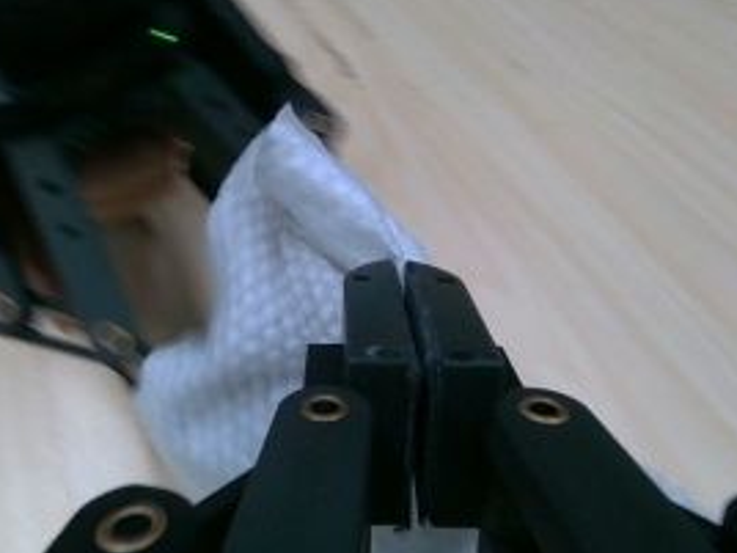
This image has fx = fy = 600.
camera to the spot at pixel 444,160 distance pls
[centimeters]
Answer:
Close to 25.4 cm.
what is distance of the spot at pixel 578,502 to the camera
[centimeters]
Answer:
About 5.4 cm.
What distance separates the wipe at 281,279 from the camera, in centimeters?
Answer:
That's 10.5 cm.
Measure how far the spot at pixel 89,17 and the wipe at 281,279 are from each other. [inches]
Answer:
Estimated: 2.9 in.
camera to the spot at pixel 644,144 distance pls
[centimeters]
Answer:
Around 26.8 cm.
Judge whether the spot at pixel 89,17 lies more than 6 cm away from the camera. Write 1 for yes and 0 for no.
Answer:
1
